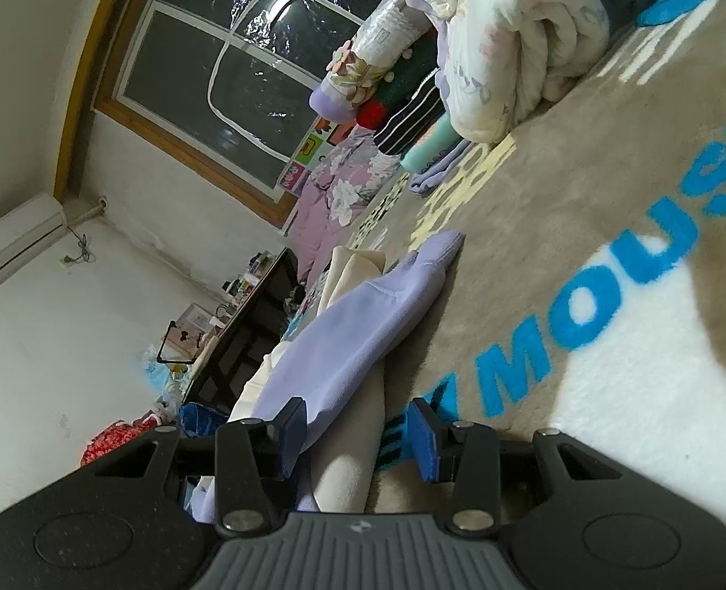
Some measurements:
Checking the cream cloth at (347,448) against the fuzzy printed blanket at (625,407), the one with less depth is the fuzzy printed blanket.
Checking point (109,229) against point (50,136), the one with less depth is point (50,136).
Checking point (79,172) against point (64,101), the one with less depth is point (64,101).
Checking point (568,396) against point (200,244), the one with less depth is point (568,396).
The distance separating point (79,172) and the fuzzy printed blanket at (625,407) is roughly 10.0 feet.
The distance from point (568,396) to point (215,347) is 5.1 feet.
